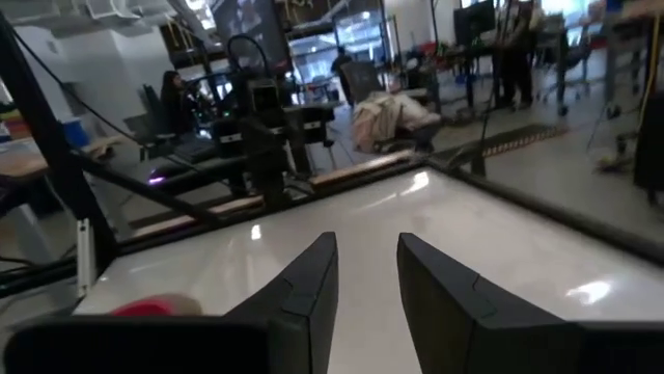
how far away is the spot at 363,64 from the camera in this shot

About 2.6 meters.

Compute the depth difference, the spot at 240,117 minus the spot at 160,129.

About -2.8 meters.

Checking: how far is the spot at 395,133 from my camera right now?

About 2.0 meters.

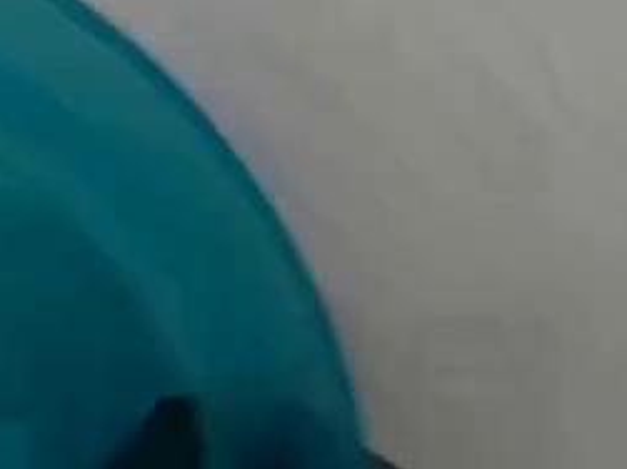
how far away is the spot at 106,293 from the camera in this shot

About 0.1 meters.

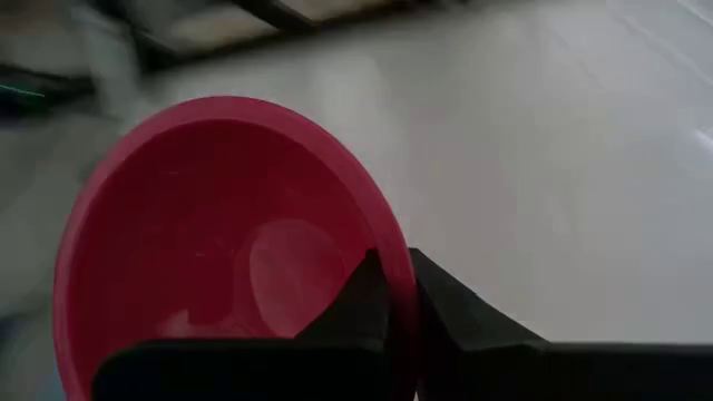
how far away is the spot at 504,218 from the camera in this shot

About 0.3 meters.

